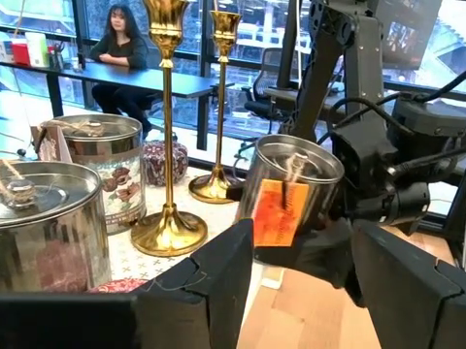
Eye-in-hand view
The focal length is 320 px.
> How far does the hand have to reach forward to get level with the orange label seen at x=289, y=198? Answer in mm. No need to be exact. Leave out the unit.
112
> Gripper aimed at the orange label seen at x=289, y=198, within 20 mm? Return a boolean.
false
